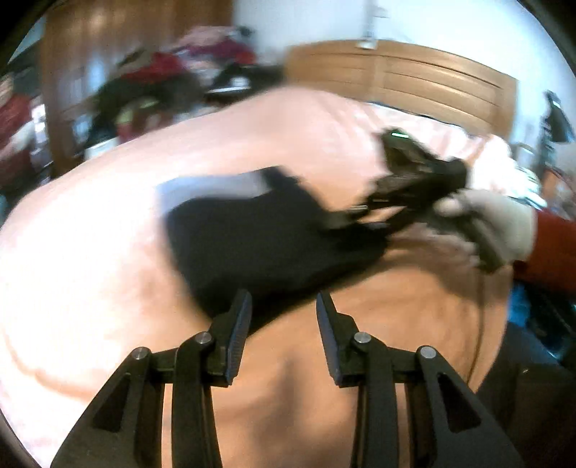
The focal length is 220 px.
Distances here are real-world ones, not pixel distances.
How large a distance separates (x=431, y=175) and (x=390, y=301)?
0.12 metres

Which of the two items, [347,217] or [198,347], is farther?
[347,217]

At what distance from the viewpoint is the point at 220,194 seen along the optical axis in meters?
0.30

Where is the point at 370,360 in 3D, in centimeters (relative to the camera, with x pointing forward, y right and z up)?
(6.7, 3.0, -4.2)

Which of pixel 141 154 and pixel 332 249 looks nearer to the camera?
pixel 332 249

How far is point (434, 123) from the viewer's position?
550mm

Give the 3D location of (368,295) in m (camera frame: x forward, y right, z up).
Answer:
(0.190, 0.074, -0.050)

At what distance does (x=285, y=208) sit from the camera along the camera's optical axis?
10.54 inches

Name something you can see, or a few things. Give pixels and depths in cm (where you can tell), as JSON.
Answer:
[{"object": "dark garment", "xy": [259, 238], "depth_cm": 23.0}, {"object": "orange bed sheet", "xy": [360, 306], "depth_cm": 18.2}, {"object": "wooden headboard", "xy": [414, 79]}]

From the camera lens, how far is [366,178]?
38.7 cm

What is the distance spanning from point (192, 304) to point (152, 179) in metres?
0.35

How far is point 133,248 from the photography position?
0.23m

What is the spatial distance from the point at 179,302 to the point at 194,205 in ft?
0.46

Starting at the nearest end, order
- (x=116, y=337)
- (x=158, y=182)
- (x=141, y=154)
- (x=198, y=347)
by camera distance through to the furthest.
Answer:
(x=198, y=347)
(x=116, y=337)
(x=158, y=182)
(x=141, y=154)

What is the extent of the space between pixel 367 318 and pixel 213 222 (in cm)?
19.1

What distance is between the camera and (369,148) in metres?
0.52

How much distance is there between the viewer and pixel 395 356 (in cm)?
7.2

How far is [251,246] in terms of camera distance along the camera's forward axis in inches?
8.75
